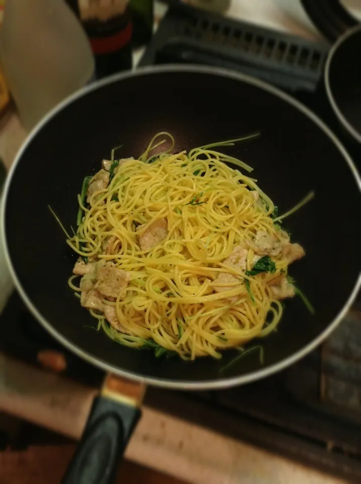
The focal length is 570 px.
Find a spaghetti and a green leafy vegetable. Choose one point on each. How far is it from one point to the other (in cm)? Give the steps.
Spaghetti: at (182, 252), depth ≈ 42.6 cm
Green leafy vegetable: at (83, 198), depth ≈ 42.8 cm
Gap in the image plane ≈ 8.4 cm
Depth gap = 42.8 - 42.6 = 0.2 cm
Straight-line distance = √(gap in the image plane² + depth gap²) = √(8.4² + 0.2²) = 8.4 cm
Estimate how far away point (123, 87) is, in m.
0.421
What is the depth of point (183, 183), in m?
0.446
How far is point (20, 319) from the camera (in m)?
0.402
